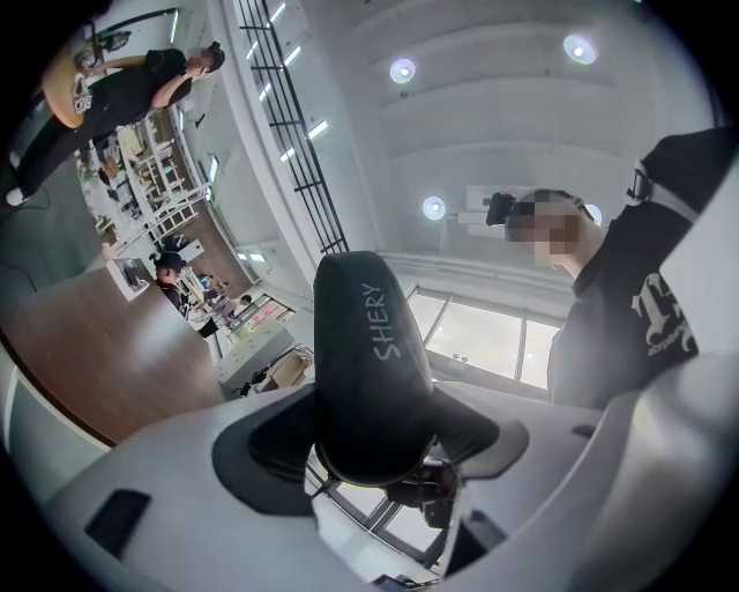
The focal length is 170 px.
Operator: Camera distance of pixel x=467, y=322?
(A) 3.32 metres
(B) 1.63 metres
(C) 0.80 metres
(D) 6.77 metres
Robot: A
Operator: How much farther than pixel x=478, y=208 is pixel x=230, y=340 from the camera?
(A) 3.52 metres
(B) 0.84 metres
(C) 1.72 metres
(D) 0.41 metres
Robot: C
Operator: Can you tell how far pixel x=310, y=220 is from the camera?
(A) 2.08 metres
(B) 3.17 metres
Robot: B
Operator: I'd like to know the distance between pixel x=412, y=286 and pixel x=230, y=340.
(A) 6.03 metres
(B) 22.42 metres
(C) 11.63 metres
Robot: A
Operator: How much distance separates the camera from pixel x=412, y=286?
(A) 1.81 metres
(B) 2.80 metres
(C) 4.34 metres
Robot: C
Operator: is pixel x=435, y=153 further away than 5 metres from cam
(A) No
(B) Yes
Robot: A
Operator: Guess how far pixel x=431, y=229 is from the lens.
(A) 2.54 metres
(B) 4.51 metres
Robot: B
